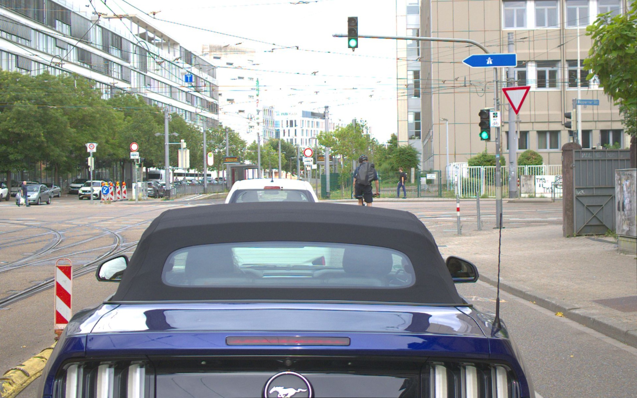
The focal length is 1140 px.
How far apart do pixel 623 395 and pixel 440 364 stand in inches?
196

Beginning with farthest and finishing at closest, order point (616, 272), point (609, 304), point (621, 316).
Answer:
point (616, 272)
point (609, 304)
point (621, 316)

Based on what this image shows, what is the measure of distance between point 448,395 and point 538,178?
2614 inches

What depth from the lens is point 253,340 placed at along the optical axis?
3802mm

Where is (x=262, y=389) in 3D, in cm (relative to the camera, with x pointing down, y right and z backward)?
(61, -17, -358)

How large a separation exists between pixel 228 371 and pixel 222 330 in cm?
32

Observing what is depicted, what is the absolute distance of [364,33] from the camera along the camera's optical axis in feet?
96.4

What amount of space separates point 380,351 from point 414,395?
0.78ft

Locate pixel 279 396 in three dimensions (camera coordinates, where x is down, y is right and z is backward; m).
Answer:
(0.63, -0.11, -3.57)

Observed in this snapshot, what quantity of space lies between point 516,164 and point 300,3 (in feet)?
145

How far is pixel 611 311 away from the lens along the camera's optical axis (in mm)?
12372

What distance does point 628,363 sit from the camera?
962 cm

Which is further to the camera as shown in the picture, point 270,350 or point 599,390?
point 599,390

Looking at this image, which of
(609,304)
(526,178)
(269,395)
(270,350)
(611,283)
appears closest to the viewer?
(269,395)

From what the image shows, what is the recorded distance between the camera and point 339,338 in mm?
3835

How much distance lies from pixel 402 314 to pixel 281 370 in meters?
0.84

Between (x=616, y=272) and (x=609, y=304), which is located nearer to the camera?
(x=609, y=304)

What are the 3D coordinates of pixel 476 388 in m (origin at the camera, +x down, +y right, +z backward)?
(0.63, 0.52, -3.72)

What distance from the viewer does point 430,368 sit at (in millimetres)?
3572

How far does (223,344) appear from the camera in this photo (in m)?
3.73

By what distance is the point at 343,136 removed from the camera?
77.0 m

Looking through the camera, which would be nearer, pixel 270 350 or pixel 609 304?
pixel 270 350

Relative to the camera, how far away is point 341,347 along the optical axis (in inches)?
147
